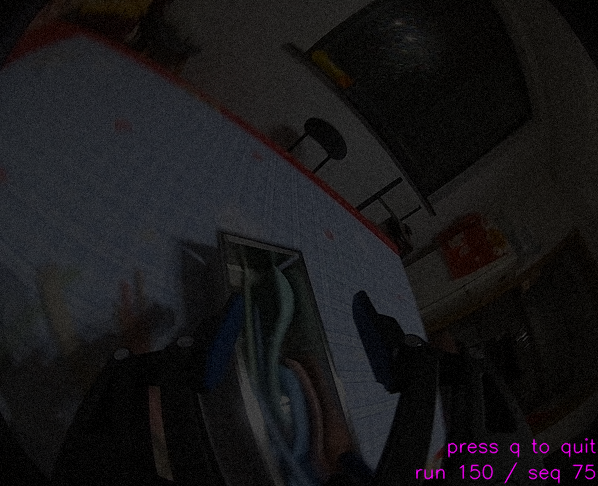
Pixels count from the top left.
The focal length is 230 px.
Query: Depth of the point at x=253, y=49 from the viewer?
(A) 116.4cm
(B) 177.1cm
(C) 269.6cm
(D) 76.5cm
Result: (D) 76.5cm
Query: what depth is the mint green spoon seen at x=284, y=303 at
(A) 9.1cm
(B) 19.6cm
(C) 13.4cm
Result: (B) 19.6cm
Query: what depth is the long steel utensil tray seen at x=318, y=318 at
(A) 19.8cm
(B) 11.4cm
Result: (A) 19.8cm
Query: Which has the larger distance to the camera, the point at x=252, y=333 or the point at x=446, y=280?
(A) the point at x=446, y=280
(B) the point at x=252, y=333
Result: (A) the point at x=446, y=280
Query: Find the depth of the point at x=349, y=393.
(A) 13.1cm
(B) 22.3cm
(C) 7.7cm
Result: (B) 22.3cm
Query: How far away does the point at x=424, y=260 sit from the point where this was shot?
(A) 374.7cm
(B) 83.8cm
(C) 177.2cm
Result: (C) 177.2cm
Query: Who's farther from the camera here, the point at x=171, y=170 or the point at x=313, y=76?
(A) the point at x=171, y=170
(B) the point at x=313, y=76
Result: (B) the point at x=313, y=76
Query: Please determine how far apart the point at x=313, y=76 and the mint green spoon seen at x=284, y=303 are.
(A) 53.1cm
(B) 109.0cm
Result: (B) 109.0cm
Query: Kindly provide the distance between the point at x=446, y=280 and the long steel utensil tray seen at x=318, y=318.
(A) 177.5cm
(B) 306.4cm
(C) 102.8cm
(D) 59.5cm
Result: (A) 177.5cm
